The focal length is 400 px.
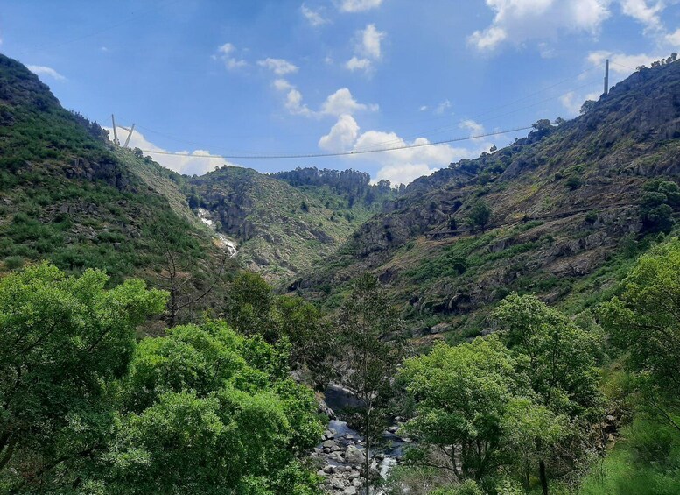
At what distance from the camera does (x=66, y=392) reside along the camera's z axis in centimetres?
1138

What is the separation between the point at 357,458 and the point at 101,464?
29756mm

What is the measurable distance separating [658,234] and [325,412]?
6372 cm

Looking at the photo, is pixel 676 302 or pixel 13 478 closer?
pixel 13 478

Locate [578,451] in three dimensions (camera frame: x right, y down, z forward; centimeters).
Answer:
(1194, 1023, 1995)

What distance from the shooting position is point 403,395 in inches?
1419

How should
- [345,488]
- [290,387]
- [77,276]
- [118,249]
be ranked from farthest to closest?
[118,249] → [77,276] → [345,488] → [290,387]

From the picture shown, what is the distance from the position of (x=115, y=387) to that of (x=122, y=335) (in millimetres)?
1863

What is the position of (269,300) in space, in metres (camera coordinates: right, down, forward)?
(-9.81, 7.27, 55.06)

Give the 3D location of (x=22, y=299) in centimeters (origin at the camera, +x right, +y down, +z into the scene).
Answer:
(-874, 142, 1095)

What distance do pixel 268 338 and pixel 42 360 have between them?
133 feet

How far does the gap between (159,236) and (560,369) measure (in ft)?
107

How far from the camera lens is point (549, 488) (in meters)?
19.6

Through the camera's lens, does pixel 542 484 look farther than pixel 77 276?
No

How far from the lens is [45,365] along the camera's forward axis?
11.1 m

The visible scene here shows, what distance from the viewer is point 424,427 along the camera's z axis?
60.6 ft

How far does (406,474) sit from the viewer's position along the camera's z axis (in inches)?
981

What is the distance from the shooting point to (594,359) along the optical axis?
22969 millimetres

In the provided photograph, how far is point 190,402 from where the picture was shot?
1151 cm

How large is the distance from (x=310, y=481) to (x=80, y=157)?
8432cm

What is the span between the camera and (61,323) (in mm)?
11148

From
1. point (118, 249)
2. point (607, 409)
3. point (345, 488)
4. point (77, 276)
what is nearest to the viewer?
point (607, 409)

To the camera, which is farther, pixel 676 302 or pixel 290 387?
pixel 290 387
